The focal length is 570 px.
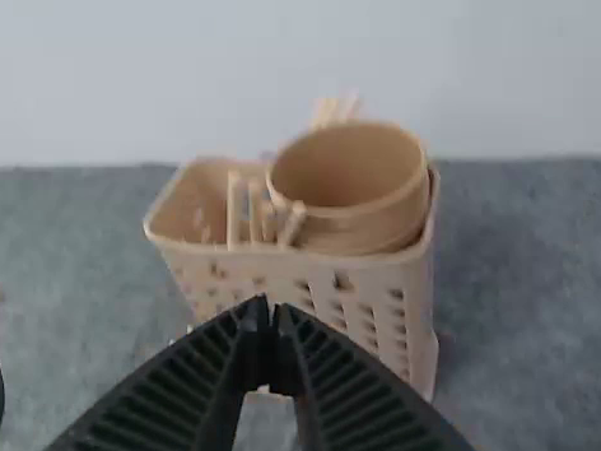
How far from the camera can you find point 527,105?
492 millimetres

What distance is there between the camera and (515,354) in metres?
0.39

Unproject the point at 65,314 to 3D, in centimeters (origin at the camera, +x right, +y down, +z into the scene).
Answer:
(-19.5, 7.3, 48.6)

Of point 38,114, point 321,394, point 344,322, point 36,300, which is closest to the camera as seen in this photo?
point 321,394

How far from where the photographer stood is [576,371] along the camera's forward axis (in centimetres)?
37.0

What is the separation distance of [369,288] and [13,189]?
0.49 m

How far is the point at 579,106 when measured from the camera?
1.580ft

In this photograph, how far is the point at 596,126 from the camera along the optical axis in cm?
49.2

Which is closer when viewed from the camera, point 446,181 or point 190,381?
point 190,381

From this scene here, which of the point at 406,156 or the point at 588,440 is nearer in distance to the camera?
the point at 406,156

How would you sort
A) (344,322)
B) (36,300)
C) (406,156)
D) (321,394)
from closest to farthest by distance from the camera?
1. (321,394)
2. (406,156)
3. (344,322)
4. (36,300)

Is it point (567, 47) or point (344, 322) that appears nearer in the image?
point (344, 322)

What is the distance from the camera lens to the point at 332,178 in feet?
0.98

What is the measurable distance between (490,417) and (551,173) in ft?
0.79

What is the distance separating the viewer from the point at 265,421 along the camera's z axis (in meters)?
0.39

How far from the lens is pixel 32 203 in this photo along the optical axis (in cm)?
60.6

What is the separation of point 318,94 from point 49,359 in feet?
1.04

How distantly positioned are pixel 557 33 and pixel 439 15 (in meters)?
0.09

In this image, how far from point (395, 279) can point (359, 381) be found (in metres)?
0.18

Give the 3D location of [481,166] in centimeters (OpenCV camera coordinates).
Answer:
(16.7, -5.5, 52.5)

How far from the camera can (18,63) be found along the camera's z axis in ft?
1.85

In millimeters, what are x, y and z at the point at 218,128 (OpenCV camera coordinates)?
(-83, -98, 578)

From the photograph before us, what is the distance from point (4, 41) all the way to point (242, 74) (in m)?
0.23
